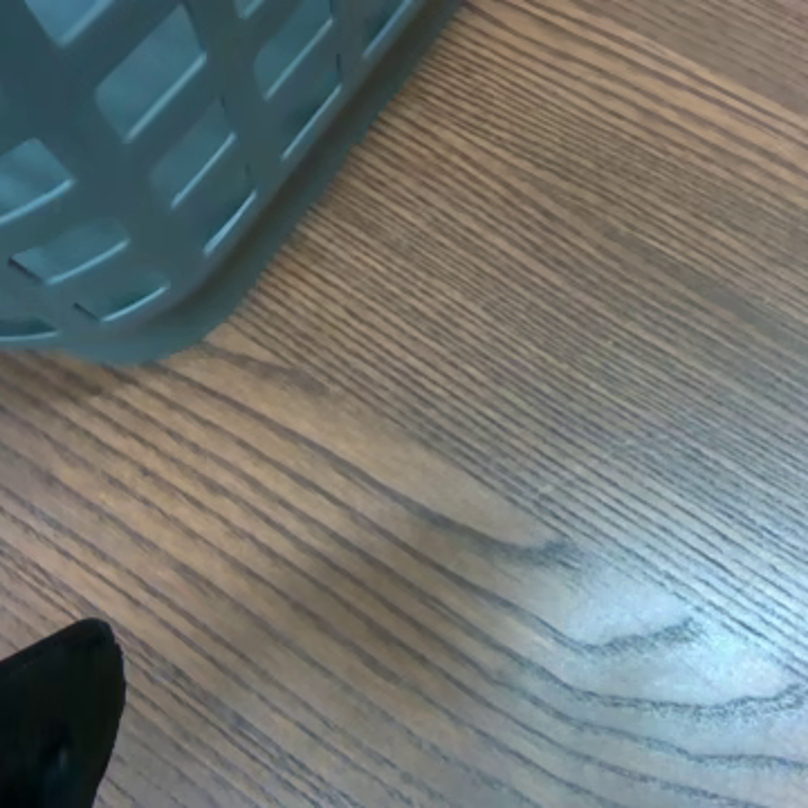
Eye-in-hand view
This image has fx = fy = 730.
> Test item: indicate whether the basket near (106, 97) is located left or right of the gripper.
(A) left
(B) right
A
> So how far away from us is the basket near (106, 97) in this picture?
(A) 1 inch
(B) 3 inches
(C) 5 inches
(D) 2 inches
C
